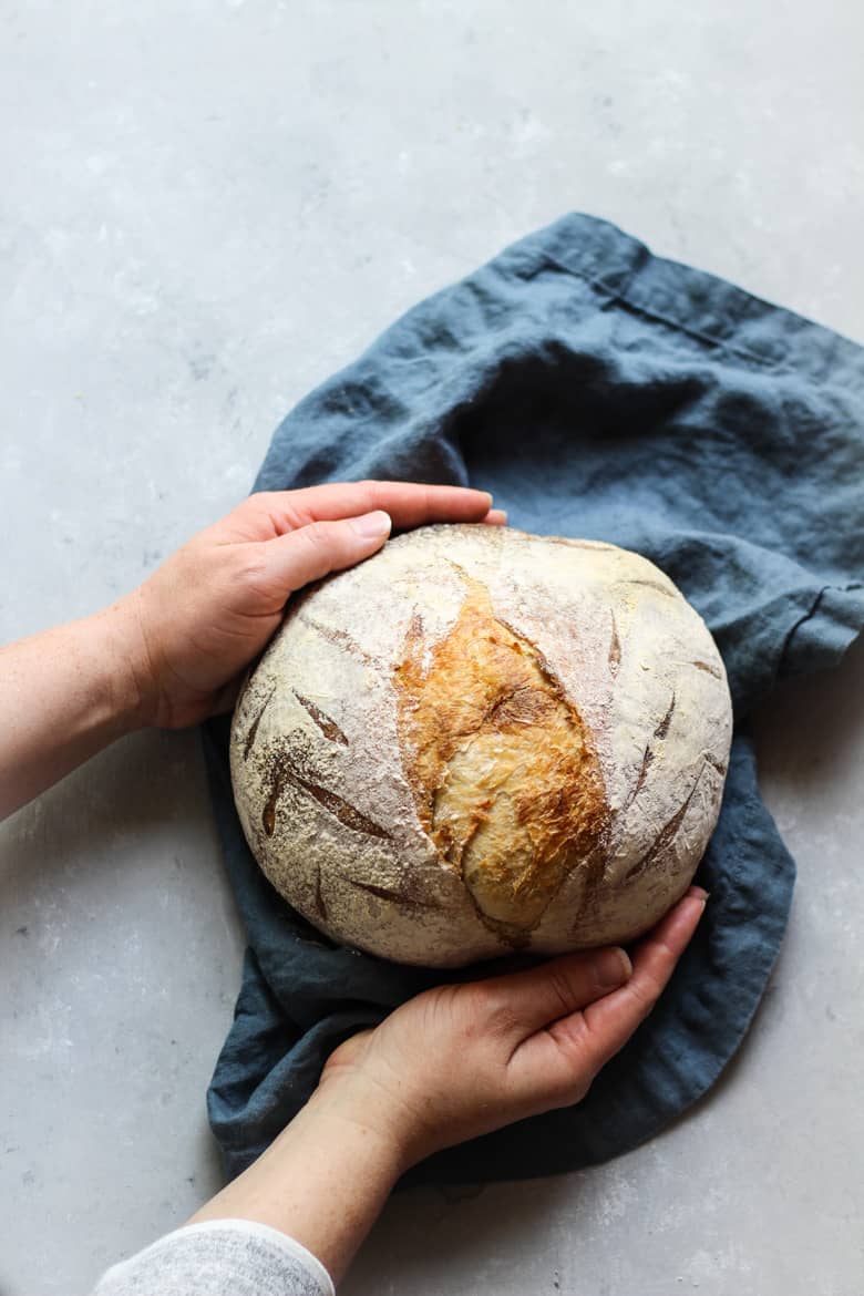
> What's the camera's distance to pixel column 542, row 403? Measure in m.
0.860 m
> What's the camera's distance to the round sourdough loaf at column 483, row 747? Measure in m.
0.693 m
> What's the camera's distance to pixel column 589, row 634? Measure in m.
0.714 m
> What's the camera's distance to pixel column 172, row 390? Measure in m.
0.888 m
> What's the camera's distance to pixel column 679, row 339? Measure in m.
0.872 m
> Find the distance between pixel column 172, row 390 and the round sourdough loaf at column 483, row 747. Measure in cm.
30.1 cm
